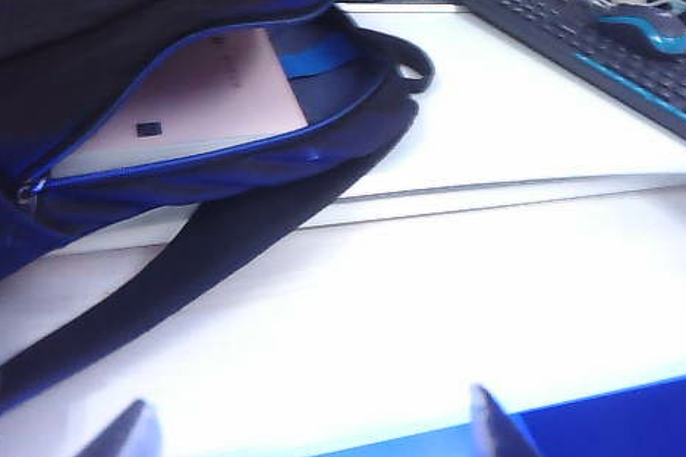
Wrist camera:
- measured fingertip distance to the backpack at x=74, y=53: 0.32 m
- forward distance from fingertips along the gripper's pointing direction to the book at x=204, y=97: 0.36 m
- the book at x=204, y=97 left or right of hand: Left
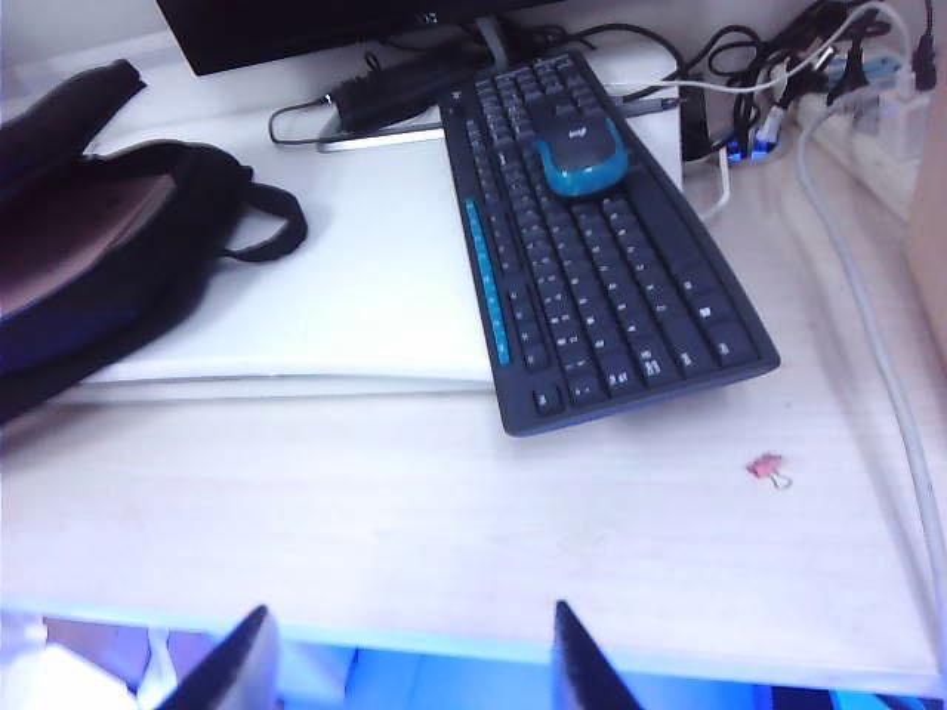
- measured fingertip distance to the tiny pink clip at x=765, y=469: 0.32 m
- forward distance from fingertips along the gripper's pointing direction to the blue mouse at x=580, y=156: 0.39 m
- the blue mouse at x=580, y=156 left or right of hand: Right
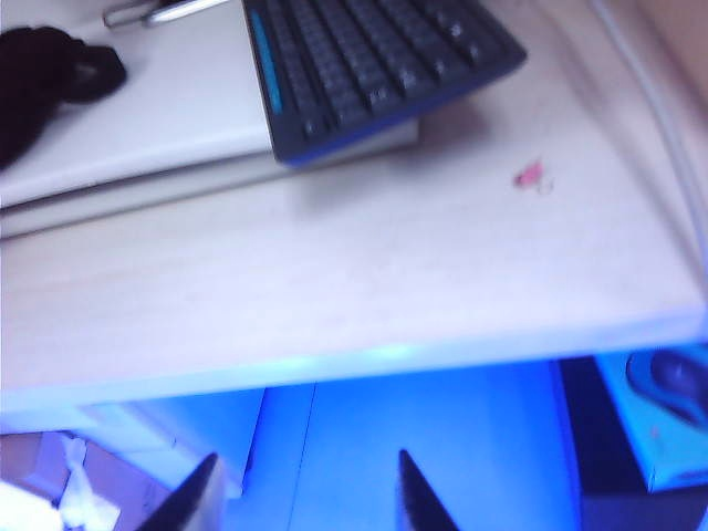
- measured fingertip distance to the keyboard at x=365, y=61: 0.26 m
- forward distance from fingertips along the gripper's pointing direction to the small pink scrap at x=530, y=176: 0.22 m
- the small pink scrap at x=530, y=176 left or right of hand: Right
